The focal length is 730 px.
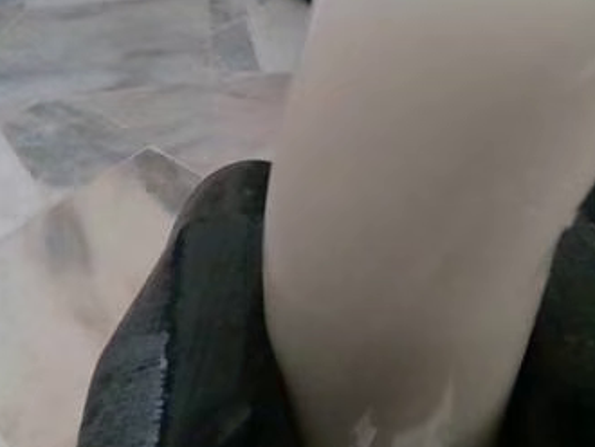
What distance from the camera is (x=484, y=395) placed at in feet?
0.21

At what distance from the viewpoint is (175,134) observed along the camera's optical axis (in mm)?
1182

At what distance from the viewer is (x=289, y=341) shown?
0.206ft

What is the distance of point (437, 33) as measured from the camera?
0.244ft

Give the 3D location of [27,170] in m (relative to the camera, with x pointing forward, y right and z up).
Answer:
(1.100, -0.410, 0.082)

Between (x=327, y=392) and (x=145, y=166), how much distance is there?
109.5 centimetres

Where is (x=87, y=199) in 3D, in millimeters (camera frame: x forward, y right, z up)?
(1068, -309, 36)

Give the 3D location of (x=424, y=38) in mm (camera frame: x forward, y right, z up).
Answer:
(75, 13, 19)

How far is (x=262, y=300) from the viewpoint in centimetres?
6.3

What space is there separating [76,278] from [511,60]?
955 millimetres

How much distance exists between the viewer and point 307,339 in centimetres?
6.2

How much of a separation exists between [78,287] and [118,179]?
20.8cm

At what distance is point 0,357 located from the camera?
882 mm

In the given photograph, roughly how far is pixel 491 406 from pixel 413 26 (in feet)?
0.13

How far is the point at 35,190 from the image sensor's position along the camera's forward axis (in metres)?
1.07

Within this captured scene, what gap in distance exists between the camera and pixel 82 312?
0.93m
